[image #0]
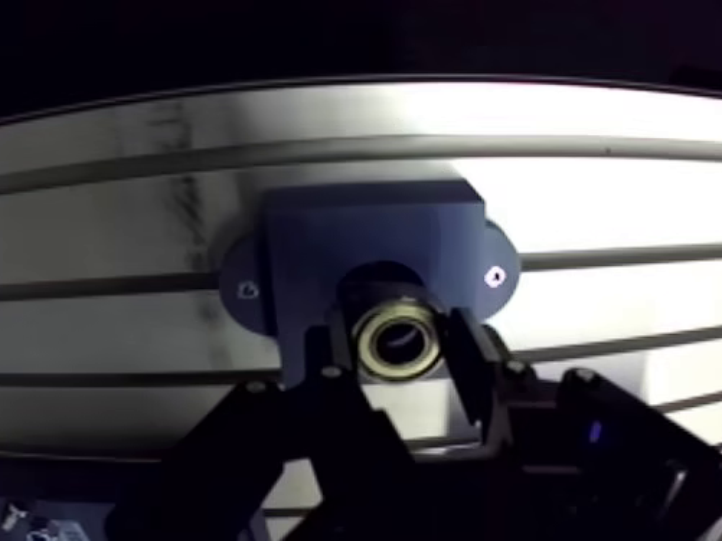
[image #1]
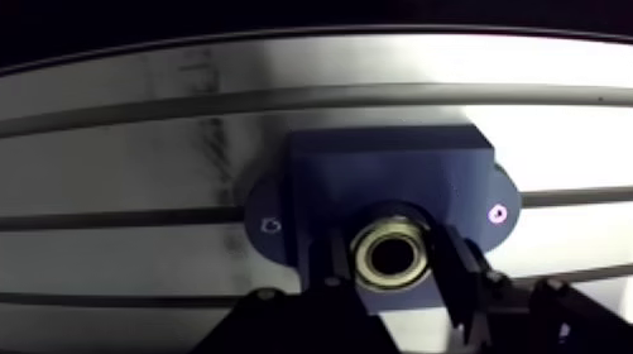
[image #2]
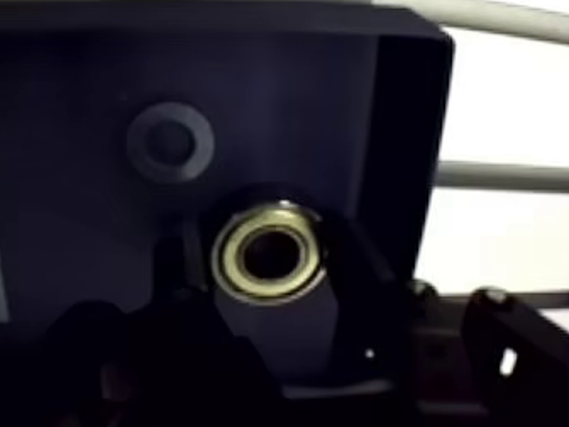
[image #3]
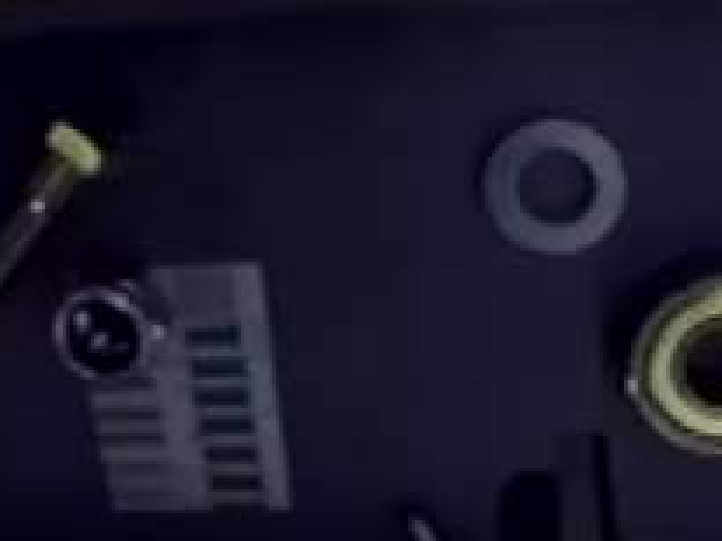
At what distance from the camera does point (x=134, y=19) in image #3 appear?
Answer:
200 millimetres
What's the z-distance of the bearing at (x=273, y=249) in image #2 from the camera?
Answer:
184 millimetres
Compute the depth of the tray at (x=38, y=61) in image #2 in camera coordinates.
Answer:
153 millimetres
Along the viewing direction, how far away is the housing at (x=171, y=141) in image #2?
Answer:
169 millimetres
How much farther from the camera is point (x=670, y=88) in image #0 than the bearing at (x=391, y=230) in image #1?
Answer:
26 millimetres
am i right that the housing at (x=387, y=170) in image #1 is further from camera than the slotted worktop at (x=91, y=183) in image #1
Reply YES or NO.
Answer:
NO
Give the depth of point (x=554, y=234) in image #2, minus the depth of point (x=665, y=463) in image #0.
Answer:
114 millimetres
